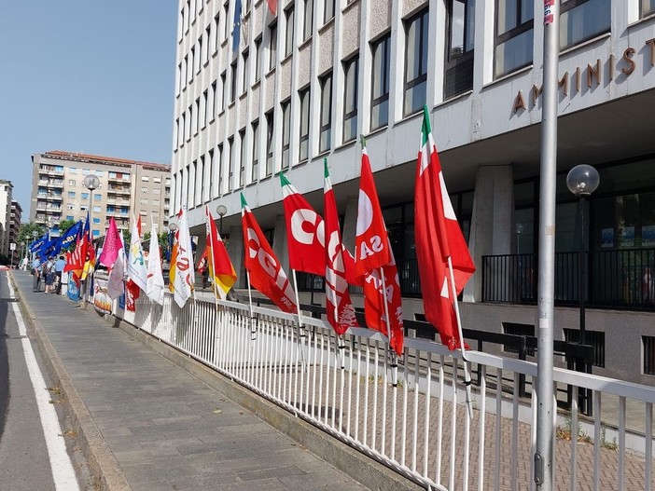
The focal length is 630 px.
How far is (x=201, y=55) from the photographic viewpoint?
34.8 m

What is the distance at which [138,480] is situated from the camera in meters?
4.84

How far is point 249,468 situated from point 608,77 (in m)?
7.53

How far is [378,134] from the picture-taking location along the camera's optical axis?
15398mm

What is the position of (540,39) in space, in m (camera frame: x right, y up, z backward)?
(3.60, 3.48, -10.59)

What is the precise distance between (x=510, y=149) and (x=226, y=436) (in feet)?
28.3

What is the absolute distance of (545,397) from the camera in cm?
325

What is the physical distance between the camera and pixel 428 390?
168 inches

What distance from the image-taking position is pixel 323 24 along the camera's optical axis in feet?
63.9

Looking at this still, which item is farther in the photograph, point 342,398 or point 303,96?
point 303,96

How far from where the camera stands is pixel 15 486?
501 cm

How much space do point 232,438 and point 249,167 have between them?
1998 cm

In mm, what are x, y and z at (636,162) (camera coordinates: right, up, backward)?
(6189, 1662, -12570)

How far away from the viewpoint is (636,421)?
11.4 feet

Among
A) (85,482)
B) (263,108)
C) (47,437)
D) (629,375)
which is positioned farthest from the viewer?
(263,108)

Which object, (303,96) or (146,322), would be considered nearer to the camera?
(146,322)

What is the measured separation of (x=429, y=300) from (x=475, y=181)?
39.7 feet

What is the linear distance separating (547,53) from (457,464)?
3.06 meters

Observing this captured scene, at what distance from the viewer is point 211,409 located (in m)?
7.29

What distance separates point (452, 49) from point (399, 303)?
32.4ft

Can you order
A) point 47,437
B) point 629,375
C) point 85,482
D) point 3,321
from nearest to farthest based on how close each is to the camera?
point 85,482 < point 47,437 < point 629,375 < point 3,321

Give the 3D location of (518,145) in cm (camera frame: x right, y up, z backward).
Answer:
(366, 192, -1206)

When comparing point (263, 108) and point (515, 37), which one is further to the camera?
point (263, 108)
